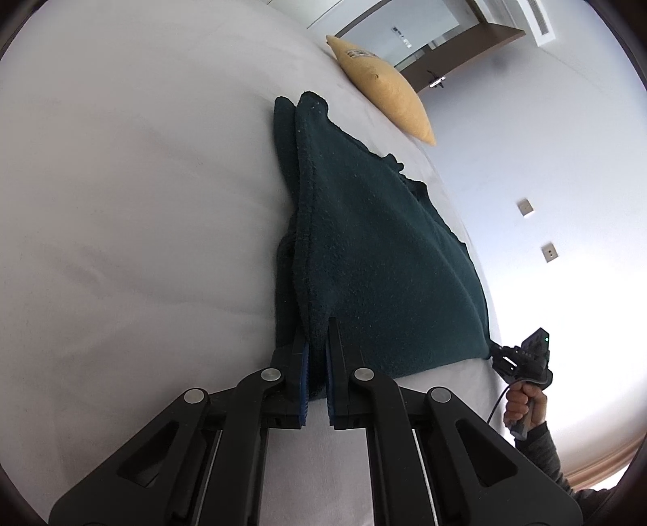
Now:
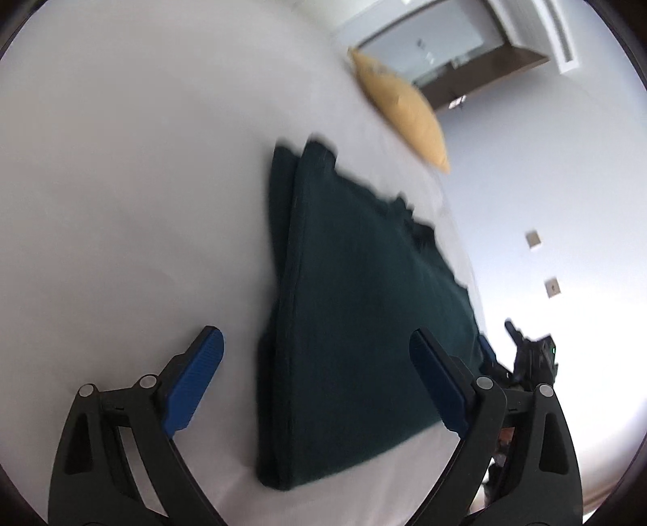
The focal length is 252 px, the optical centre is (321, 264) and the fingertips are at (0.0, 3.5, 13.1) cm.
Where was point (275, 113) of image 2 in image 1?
[267, 82]
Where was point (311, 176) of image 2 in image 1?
[309, 116]
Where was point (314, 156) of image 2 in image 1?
[309, 101]
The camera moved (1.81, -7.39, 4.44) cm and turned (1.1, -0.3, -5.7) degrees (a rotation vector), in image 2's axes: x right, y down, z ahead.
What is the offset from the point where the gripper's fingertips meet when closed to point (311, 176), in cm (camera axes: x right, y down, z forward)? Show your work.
Match in image 1: (309, 116)
Lens distortion: too large to triangulate
Estimated depth: about 18.9 cm
Right of the camera: about -0.8 cm
Down from the camera: about -6.9 cm
Offset = (right, down, depth) - fingertips = (-0.8, -6.9, 18.9) - (0.0, 3.5, 13.1) = (-0.8, -10.4, 5.8) cm
If I closed now, would that point be between the fingertips? no
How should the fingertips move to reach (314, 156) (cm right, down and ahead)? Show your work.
Match in image 1: (309, 101)
Lens distortion: too large to triangulate
Estimated depth: about 20.5 cm
Right of the camera: about -0.6 cm
Down from the camera: about -9.4 cm
Offset = (right, down, depth) - fingertips = (-0.6, -9.4, 20.5) - (0.0, 3.5, 13.1) = (-0.6, -12.9, 7.4) cm
If I closed now, would that point be between the fingertips? no
